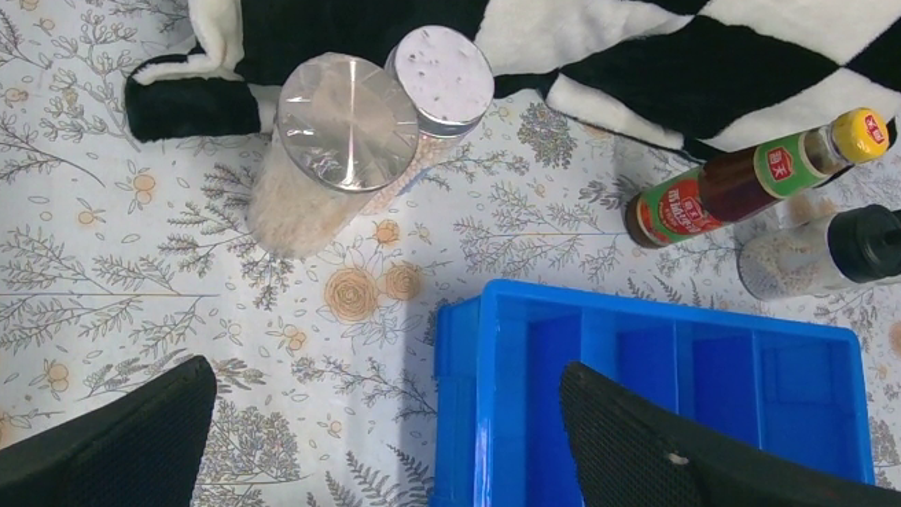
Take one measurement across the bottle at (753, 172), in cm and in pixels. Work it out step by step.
Real size ≈ 4.5 cm
Endpoints: (745, 148), (766, 208)
Size in pixels = √((766 - 745)² + (208 - 148)²) = 64 px
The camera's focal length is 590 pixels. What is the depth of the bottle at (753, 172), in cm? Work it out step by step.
Depth = focal length × real size / size in pixels = 590 × 4.5 / 64 = 41.5 cm
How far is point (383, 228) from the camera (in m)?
0.440
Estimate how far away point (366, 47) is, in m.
0.374
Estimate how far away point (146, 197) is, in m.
0.386
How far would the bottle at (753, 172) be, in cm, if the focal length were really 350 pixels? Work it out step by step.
Depth = focal length × real size / size in pixels = 350 × 4.5 / 64 = 24.6 cm
